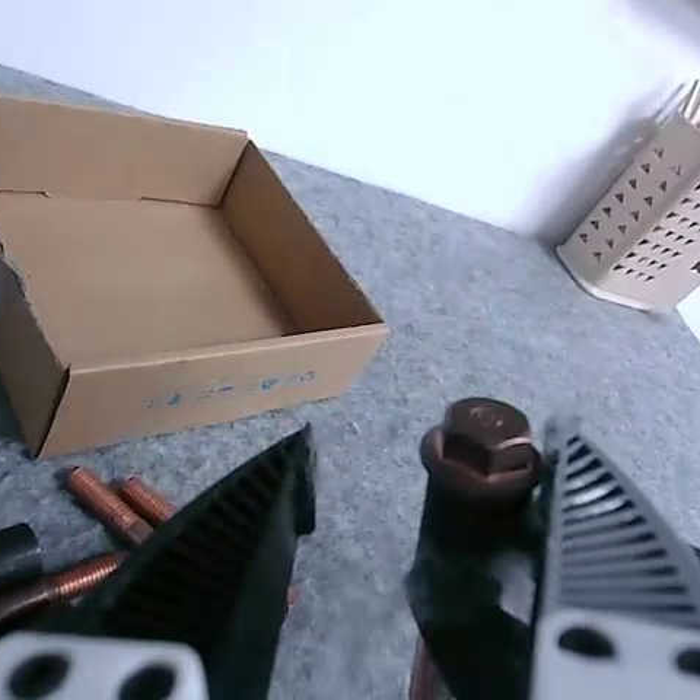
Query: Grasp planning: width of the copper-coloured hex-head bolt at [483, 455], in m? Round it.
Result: Approximately 0.02m.
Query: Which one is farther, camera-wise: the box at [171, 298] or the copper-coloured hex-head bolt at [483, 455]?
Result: The box.
